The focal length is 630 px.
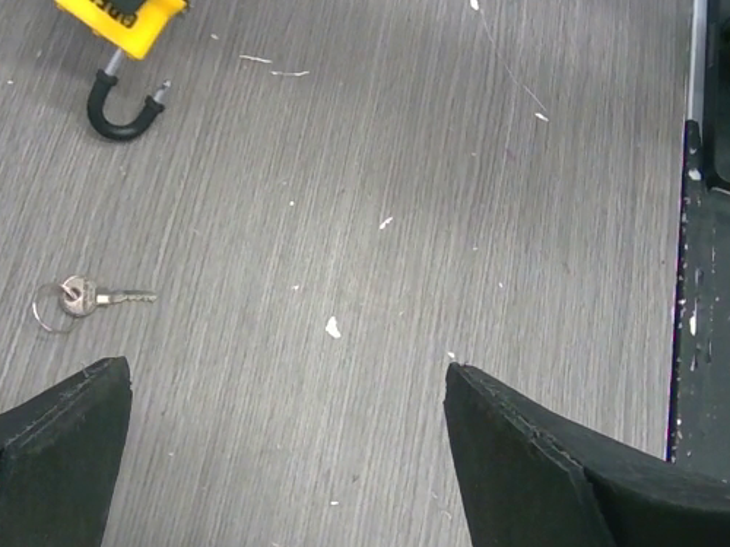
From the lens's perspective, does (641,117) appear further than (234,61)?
Yes

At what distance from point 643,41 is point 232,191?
29.2 centimetres

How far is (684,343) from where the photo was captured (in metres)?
0.373

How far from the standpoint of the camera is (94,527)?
11.8cm

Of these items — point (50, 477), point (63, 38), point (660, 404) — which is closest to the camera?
point (50, 477)

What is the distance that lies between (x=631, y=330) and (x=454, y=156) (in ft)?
0.451

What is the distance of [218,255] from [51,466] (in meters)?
0.216

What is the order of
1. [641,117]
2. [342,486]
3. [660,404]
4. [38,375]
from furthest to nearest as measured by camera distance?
[641,117] > [660,404] > [342,486] > [38,375]

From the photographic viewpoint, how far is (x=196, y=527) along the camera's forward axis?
26.9 centimetres

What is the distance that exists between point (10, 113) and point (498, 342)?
27.3 cm

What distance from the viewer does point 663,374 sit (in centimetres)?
36.4

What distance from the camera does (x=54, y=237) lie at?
286 millimetres

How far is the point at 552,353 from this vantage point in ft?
1.139

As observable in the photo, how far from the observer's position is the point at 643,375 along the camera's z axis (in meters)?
0.360

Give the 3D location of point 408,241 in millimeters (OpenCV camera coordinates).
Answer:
(22, -17, 340)

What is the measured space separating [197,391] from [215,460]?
0.106 feet

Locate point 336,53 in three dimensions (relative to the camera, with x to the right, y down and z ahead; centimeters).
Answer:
(-1.7, -12.5, 36.2)

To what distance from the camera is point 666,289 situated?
38.0 cm

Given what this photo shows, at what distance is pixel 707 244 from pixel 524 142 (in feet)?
0.415

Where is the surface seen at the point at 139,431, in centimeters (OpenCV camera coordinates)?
(-10.2, 7.1, 27.3)

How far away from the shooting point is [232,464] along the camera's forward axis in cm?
28.1

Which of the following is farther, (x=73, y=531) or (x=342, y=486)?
(x=342, y=486)

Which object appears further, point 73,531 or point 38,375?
point 38,375
